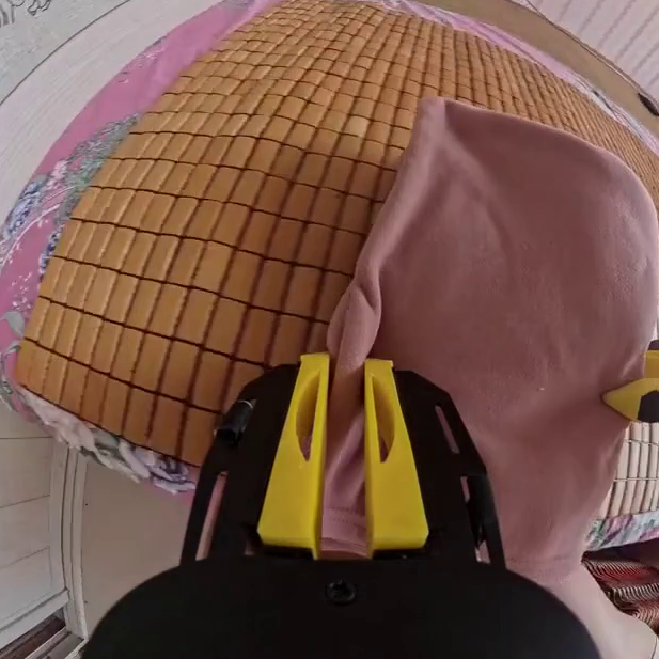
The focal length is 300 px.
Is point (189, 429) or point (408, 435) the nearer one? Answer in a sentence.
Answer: It looks like point (408, 435) is nearer.
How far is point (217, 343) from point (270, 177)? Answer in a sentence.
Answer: The distance is about 15.5 cm.
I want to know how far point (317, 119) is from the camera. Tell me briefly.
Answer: Looks like 28.3 cm.
